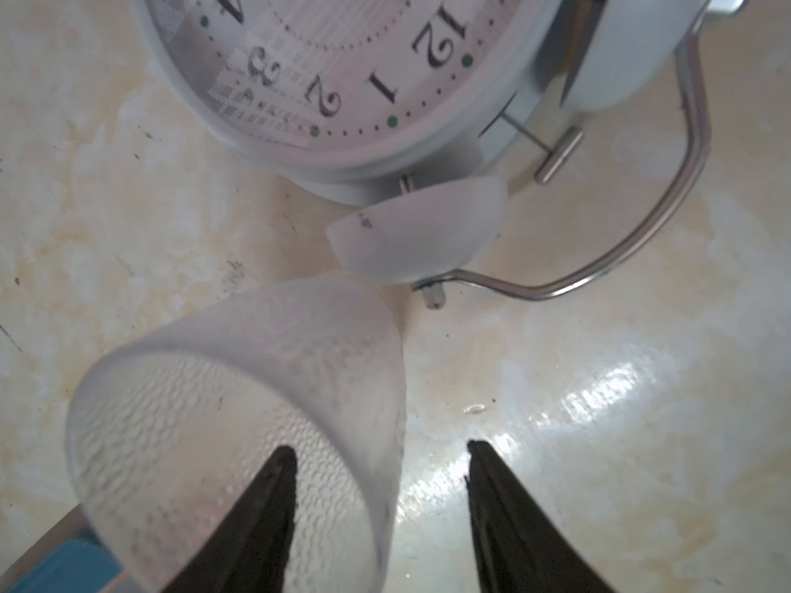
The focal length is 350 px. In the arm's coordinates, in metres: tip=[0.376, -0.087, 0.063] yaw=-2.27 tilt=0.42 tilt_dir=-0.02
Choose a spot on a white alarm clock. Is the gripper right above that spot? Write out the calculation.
White alarm clock: at (336, 51)
Going straight down, the gripper lands at: (413, 391)
Offset right in the image ≈ -0.010 m
Offset up in the image ≈ 0.101 m
Image right, in the arm's axes = (cos(yaw), sin(yaw)) = (cos(-2.27), sin(-2.27)) = (-0.644, -0.765)
Image up, in the arm's axes = (-sin(yaw), cos(yaw)) = (0.765, -0.644)
Move = offset right × image right + offset up × image up = -0.010 × (-0.644, -0.765) + 0.101 × (0.765, -0.644) = (0.084, -0.057) m
Target = tip + move = (0.376, -0.087) + (0.084, -0.057) = (0.460, -0.144) m
Length of the move = √(0.084² + (-0.057)²) = 0.102 m
Lined up (within 0.02 m)? 0.102 ≥ 0.02, so no
